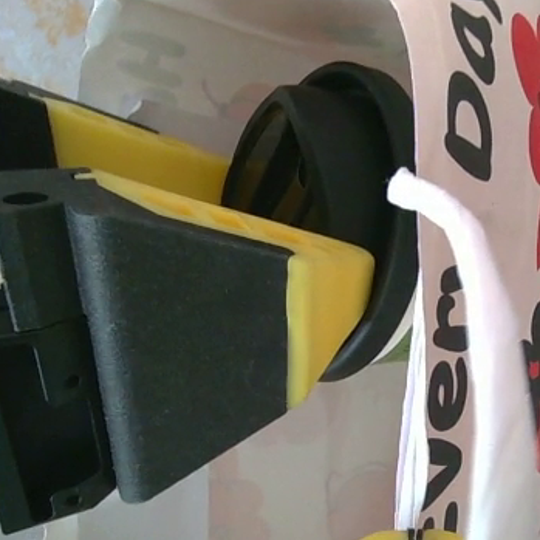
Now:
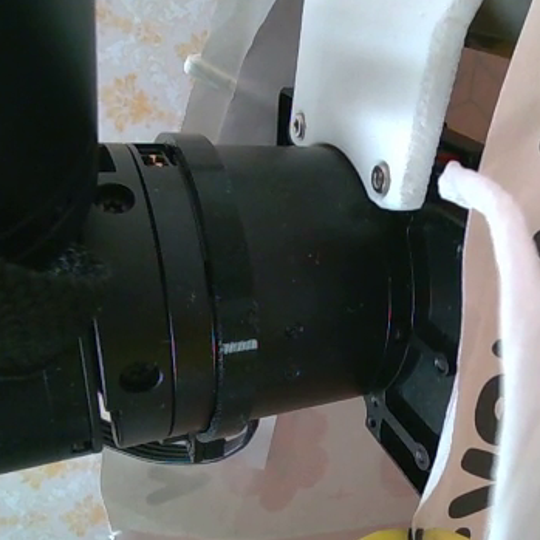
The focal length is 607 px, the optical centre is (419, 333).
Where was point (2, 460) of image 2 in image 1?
moved
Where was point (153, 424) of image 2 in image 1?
on the gripper
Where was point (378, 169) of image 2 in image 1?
moved
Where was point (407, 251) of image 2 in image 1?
moved
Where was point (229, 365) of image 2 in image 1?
moved
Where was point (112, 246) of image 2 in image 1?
moved
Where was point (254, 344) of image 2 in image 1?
moved
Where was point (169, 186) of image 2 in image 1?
moved
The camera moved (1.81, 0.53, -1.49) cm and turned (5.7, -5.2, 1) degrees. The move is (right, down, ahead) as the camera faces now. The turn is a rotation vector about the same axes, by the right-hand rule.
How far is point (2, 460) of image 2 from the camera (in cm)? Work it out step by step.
Same point in image 1: it moved, so can't triangulate
Depth by eye ≈ 9.2 cm
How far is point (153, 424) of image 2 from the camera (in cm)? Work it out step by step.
Same point in image 1: it moves with the camera, so can't triangulate
Depth by eye ≈ 10.1 cm
